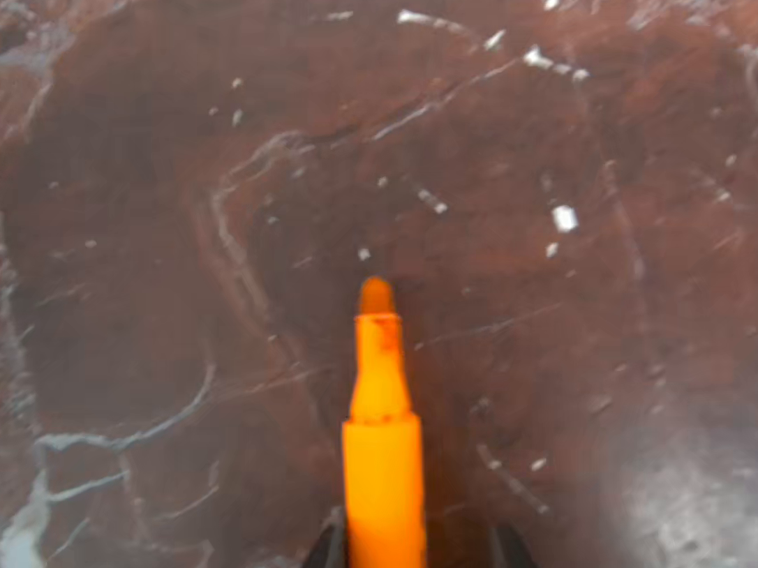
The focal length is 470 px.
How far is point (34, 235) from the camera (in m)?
0.109
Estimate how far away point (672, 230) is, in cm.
10.0
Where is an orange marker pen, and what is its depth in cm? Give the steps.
Location: (380, 434)
Edges: (346, 494), (423, 490)
Size in the image = √((423 − 346)² + (494 − 490)²) = 77 px
Physical size ≈ 1.4 cm
Distance from the camera = focal length × physical size ÷ size in the image = 470 × 1.4 ÷ 77 = 8.5 cm
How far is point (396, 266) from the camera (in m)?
0.103
